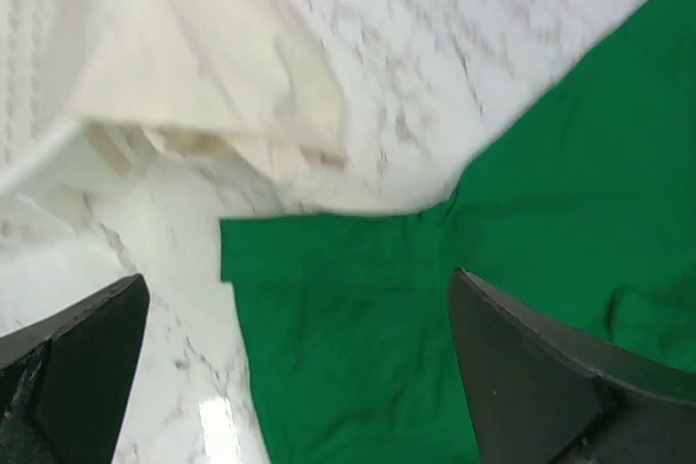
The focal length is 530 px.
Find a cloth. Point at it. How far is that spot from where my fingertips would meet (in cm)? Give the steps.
Where the fingertips would meet: at (295, 286), depth ≈ 14.9 cm
Cloth: at (179, 40), depth ≈ 30.6 cm
Forward = object depth − fingertip depth = 30.6 − 14.9 = 15.7 cm
Right of the fingertips ≈ -7.0 cm
Down from the fingertips ≈ -12.4 cm
Total distance = √(forward² + right² + down²) = √(15.7² + (-7.0)² + (-12.4)²) = 21.2 cm
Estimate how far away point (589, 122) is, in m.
0.453
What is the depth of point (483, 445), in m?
0.122
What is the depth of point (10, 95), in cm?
46.0
